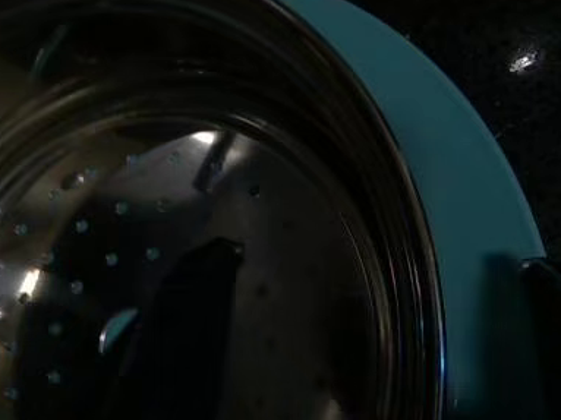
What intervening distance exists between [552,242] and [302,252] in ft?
0.205

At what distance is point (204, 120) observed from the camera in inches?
6.10

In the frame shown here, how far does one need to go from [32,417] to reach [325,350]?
3.18 inches

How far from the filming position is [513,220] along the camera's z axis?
0.379 ft

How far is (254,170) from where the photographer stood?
15.1 centimetres

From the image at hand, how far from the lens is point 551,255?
14.1 cm

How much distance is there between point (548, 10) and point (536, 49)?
0.012 meters

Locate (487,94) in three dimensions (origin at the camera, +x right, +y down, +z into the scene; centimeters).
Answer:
(5.6, -3.1, 15.2)

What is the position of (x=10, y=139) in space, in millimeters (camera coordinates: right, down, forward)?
(-73, -19, 163)

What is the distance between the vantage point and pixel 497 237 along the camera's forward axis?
116 millimetres

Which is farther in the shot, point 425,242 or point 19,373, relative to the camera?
point 19,373

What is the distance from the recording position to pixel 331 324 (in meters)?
0.134

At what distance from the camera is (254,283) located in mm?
147

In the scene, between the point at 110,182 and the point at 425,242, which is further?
the point at 110,182

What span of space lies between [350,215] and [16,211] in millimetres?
96

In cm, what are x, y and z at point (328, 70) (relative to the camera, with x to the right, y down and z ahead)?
(0.9, -2.6, 10.9)

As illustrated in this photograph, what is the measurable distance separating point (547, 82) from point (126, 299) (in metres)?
0.124

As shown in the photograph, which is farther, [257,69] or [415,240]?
[257,69]

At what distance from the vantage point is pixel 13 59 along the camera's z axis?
0.478 ft

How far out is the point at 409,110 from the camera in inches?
4.96

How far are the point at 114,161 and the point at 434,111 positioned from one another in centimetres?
8.9
